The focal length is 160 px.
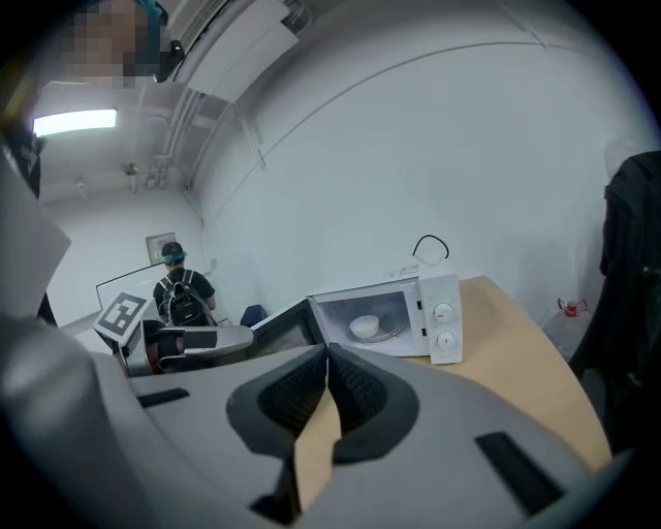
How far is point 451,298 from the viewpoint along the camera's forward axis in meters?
0.257

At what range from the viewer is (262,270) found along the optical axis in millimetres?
1435

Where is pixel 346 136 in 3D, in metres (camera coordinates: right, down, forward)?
(0.095, -0.781, 0.797)

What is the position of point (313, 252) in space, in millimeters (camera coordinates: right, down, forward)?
(-125, -85, 1103)

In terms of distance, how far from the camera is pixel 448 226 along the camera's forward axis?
26.52 inches

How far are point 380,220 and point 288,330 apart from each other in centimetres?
72.4

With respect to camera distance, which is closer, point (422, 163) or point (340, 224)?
point (422, 163)

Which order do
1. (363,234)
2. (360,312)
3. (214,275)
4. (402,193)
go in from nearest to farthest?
(360,312) → (402,193) → (363,234) → (214,275)

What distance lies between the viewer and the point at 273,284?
141.0cm

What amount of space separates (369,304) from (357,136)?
933 millimetres

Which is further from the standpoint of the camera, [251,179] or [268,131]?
[251,179]

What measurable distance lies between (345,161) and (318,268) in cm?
72.4

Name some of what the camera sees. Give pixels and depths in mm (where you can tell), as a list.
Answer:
- backpack [184,294]
- bowl [364,328]: 454 mm

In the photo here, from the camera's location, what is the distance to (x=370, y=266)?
3.047ft

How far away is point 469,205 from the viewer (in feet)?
1.956

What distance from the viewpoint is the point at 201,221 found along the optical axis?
6.546 ft

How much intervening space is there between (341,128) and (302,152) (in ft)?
1.054

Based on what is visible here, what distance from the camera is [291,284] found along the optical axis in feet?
4.221
